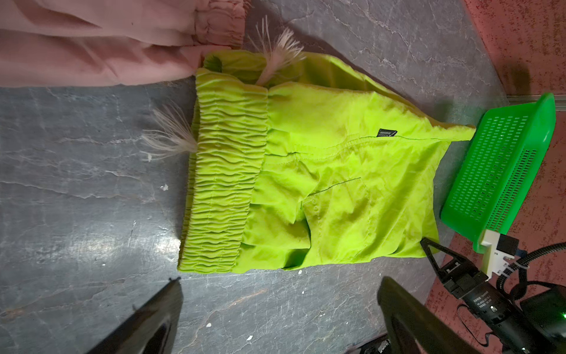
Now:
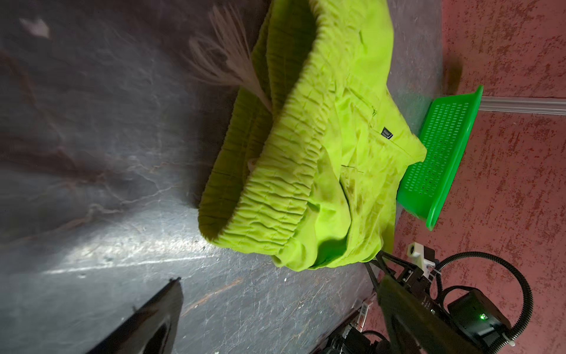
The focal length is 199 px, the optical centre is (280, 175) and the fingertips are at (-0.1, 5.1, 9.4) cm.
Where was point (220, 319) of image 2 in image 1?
[251, 314]
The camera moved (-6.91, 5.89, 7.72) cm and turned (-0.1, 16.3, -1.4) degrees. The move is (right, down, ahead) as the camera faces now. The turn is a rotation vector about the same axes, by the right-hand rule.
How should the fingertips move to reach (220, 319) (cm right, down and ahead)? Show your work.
Match in image 1: (251, 314)
Lens distortion: small
With the camera's turn undone = (251, 314) rotated by (0.1, -16.3, 1.4) degrees = (185, 325)
Disparity in x = 185 - 220 = -35 px
Pixels from centre = 185 - 280 = -95 px
Depth = (focal length * move right - pixels from centre * move ahead) / disparity = (199 * (-6.91) - (-95) * 7.72) / (-35) = (-1375.09 - (-733.4)) / (-35) = -641.69 / (-35) = 18.3 cm
Right of the camera ~ -5.5 cm
Down from the camera ~ 12.4 cm
Offset = (right, down, depth) - fingertips = (-5.5, 12.4, 18.3) - (-0.1, 5.1, 9.4) = (-5.4, 7.3, 8.9) cm
Is that point where the fingertips would close? no
